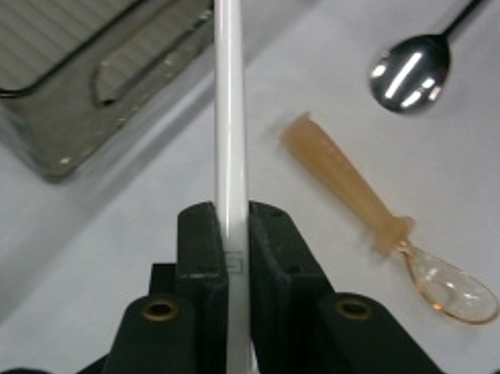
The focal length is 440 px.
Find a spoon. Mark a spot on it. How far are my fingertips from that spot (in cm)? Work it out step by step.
Where the fingertips would meet: pixel (231, 238), depth ≈ 11.4 cm
Spoon: pixel (460, 297), depth ≈ 21.5 cm
Ahead = object depth − fingertip depth = 21.5 − 11.4 = 10.1 cm
Right of the fingertips ≈ 12.1 cm
Down from the fingertips ≈ 3.6 cm
Straight-line distance = √(ahead² + right² + down²) = √(10.1² + 12.1² + 3.6²) = 16.2 cm
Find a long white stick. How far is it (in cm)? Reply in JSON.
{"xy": [231, 178], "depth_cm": 8.8}
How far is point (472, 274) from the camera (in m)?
0.220
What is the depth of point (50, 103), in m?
0.163
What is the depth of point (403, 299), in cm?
21.3
